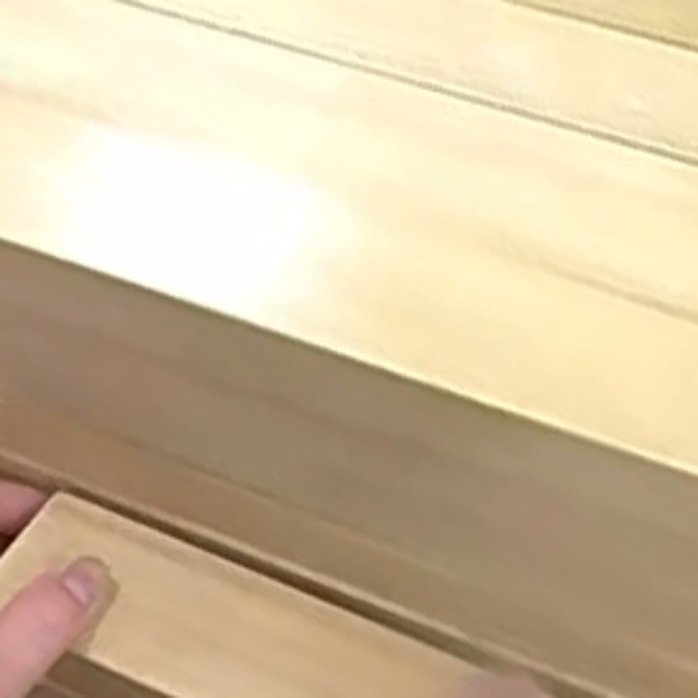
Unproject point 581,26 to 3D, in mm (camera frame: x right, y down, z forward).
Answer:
(81, -112, 538)

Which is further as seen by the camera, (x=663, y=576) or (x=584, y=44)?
(x=584, y=44)

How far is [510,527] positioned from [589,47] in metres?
0.20

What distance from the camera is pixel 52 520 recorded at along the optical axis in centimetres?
44.9

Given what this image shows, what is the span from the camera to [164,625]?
44.2 cm

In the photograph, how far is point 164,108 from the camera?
1.441 ft

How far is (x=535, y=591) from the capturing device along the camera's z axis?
431 millimetres

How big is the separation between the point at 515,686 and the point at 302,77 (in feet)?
0.65

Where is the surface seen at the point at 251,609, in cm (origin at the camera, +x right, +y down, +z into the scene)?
(-2.9, 7.7, 45.2)

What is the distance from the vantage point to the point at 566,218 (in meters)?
0.46

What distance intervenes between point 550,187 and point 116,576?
0.17 metres

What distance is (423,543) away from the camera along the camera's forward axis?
16.94 inches

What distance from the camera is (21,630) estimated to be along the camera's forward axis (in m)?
0.41

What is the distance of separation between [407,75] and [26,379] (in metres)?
0.17

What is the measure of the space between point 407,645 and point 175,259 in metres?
0.14

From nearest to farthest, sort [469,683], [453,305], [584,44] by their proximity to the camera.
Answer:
[453,305] → [469,683] → [584,44]

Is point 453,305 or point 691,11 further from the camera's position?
point 691,11

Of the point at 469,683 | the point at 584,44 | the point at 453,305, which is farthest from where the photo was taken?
the point at 584,44

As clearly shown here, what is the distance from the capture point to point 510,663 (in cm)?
44.7

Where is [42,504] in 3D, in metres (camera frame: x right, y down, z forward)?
(-0.092, 0.047, 0.454)

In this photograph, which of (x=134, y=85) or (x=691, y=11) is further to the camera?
(x=691, y=11)

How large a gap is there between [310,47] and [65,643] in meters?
0.21

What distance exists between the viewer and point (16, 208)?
37.4 cm
